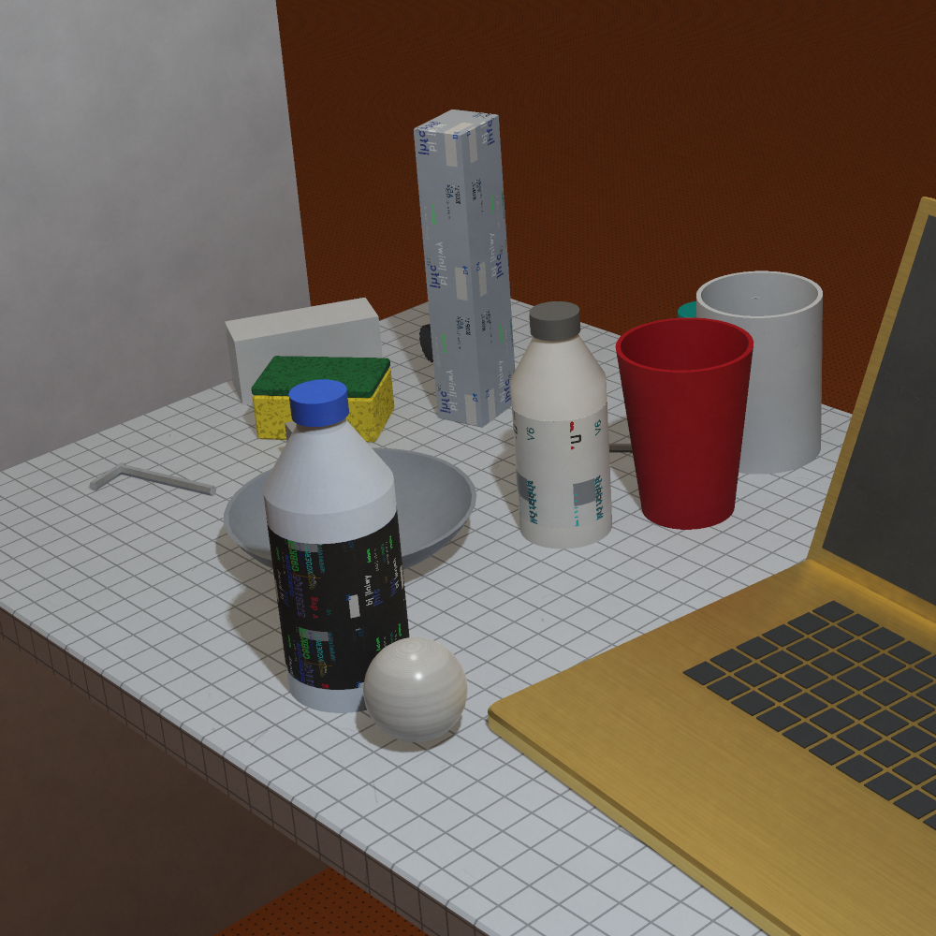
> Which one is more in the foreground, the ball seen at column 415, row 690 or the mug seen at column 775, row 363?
the ball
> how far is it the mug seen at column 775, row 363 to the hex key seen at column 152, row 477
422 millimetres
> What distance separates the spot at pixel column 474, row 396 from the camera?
1353 millimetres
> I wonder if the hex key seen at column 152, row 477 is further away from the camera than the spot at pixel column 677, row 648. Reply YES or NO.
YES
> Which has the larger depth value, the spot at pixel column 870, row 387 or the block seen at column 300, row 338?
the block seen at column 300, row 338
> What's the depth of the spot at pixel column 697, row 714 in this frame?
1009 millimetres
